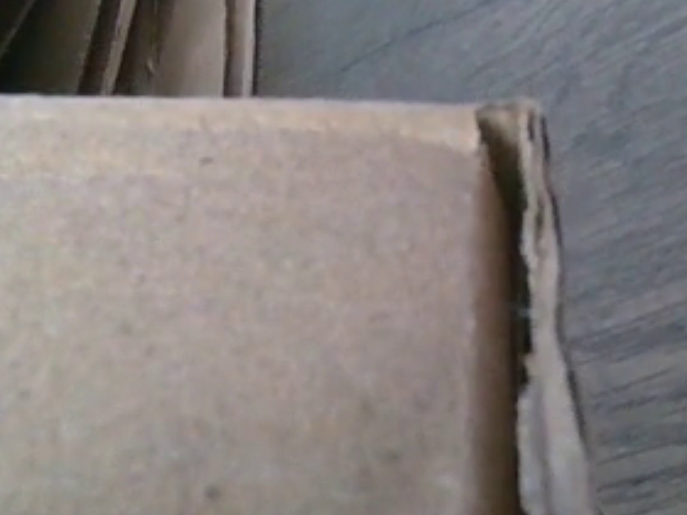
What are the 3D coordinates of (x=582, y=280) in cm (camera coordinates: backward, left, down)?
(-20.1, -5.1, 0.5)

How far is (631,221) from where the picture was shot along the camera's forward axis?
19.7 cm

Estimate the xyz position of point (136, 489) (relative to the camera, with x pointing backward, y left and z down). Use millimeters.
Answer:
(-73, 15, 17)

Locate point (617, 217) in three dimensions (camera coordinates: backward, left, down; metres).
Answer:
(-0.200, -0.059, -0.009)

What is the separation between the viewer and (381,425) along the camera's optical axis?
73 millimetres

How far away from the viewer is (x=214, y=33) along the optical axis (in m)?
0.33

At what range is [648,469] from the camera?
0.579ft

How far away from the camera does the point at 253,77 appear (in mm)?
323

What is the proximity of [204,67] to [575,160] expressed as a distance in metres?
0.16

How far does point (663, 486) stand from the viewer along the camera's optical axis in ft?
0.57

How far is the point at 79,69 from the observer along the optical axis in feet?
1.13

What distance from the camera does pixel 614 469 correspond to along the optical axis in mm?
182

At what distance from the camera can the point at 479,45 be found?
0.818 feet

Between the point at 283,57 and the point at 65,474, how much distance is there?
254mm
